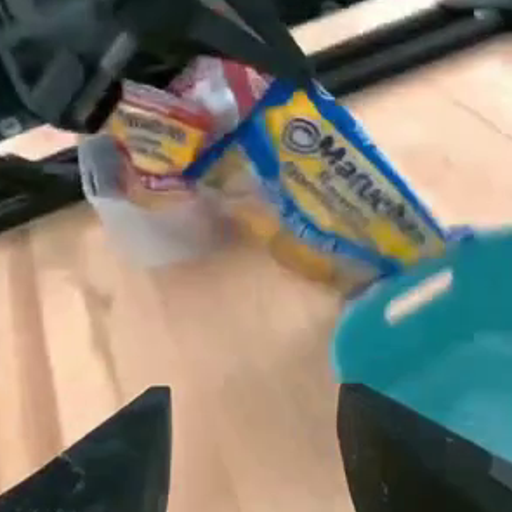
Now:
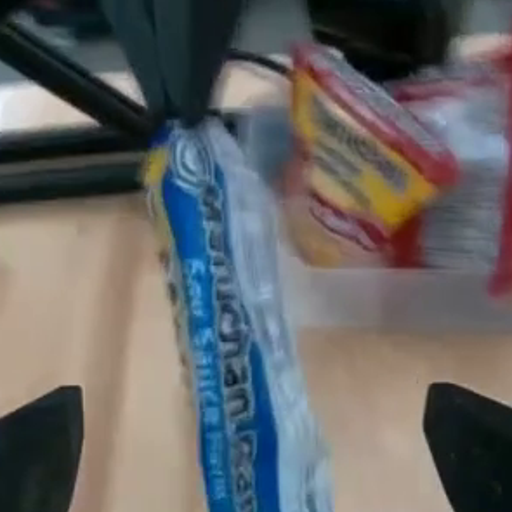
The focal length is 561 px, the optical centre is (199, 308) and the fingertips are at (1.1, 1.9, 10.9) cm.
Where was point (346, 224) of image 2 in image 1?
[163, 182]
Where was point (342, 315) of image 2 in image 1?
[183, 244]
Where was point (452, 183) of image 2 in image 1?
[211, 124]
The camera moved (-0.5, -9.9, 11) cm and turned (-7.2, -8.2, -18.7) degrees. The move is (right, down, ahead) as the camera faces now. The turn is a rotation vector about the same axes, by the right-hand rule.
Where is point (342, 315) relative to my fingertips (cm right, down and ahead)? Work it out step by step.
In image 1: (183, 244)
Lens distortion: small
With the camera's turn undone = (183, 244) rotated by (7.2, 8.2, 18.7) degrees = (297, 183)
Shift in y = 183 − 315 = -132 px
Pixels from centre = 183 − 308 = -125 px
Depth = (focal length × move down − pixels from centre × move ahead) ÷ shift = (561 × (-9.9) − (-125) × 11) ÷ (-132) = (-5553.9 − (-1375)) ÷ (-132) = -4178.9 ÷ (-132) = 31.7 cm
Right of the camera = (x − centre x) × depth ÷ focal length = (342 − 199) × 31.7 ÷ 561 = 8.1 cm
Down from the camera = (y − centre y) × depth ÷ focal length = (315 − 308) × 31.7 ÷ 561 = 0.4 cm
Offset = (right, down, depth) − fingertips = (8.1, 0.4, 31.7) − (1.1, 1.9, 10.9) = (7.0, -1.5, 20.8) cm
Would closing now pinch that exact spot? no
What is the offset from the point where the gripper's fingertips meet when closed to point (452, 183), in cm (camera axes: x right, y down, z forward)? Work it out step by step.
In image 1: (211, 124)
Lens distortion: small
With the camera's turn undone = (211, 124) rotated by (7.2, 8.2, 18.7) degrees = (369, 67)
Shift in y = 67 − 183 = -116 px
Pixels from centre = 67 − 308 = -241 px
Depth = (focal length × move down − pixels from centre × move ahead) ÷ shift = (561 × (-9.9) − (-241) × 11) ÷ (-116) = (-5553.9 − (-2651)) ÷ (-116) = -2902.9 ÷ (-116) = 25.0 cm
Right of the camera = (x − centre x) × depth ÷ focal length = (452 − 199) × 25.0 ÷ 561 = 11.3 cm
Down from the camera = (y − centre y) × depth ÷ focal length = (183 − 308) × 25.0 ÷ 561 = -5.6 cm
Offset = (right, down, depth) − fingertips = (11.3, -5.6, 25.0) − (1.1, 1.9, 10.9) = (10.2, -7.5, 14.1) cm
Would closing now pinch that exact spot? no
